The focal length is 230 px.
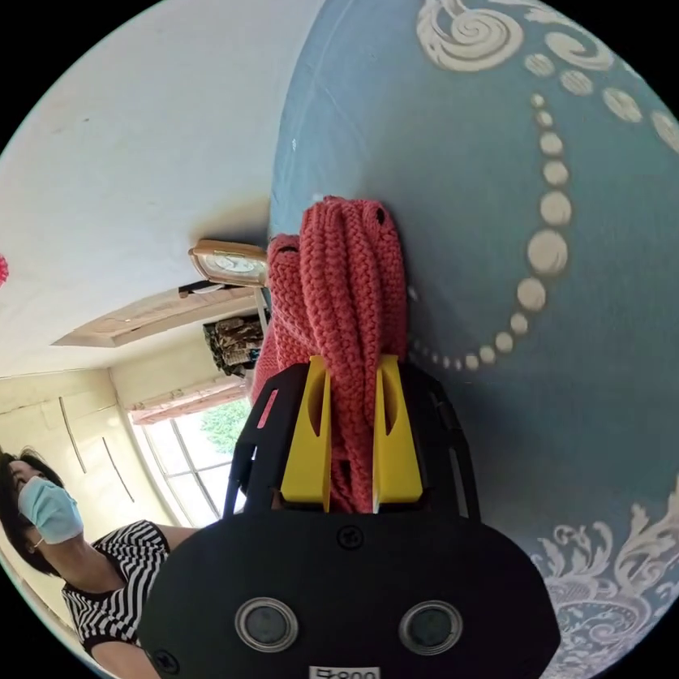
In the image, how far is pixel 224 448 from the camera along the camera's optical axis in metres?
2.987

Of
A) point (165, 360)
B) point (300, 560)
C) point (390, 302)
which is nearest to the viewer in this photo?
point (300, 560)

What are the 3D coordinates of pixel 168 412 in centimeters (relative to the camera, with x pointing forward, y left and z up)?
(261.2, 247.3, -97.1)

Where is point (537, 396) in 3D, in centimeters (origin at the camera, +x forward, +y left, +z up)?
(6.3, -7.4, -1.9)

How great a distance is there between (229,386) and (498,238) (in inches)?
130.45

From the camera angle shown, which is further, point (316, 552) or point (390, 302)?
point (390, 302)

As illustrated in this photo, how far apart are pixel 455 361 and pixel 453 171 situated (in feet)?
0.292

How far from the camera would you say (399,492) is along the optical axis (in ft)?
0.181

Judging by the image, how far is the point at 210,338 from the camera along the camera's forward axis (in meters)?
2.236

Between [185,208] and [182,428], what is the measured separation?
3.372 metres

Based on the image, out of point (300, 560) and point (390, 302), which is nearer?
point (300, 560)

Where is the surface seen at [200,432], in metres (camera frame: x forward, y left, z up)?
(2.868, 2.114, -1.342)

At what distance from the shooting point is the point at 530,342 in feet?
0.209

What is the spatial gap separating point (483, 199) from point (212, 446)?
3.868m

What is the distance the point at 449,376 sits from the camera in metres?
0.110

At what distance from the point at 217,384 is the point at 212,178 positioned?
9.589ft

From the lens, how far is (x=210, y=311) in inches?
77.75

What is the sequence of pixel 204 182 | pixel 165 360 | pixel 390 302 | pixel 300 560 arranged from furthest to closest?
pixel 165 360, pixel 204 182, pixel 390 302, pixel 300 560

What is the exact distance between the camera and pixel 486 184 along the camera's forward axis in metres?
0.064

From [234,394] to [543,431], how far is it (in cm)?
332.7

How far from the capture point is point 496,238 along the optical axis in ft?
0.223

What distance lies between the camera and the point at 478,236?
0.076 m

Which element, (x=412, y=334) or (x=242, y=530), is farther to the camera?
(x=412, y=334)
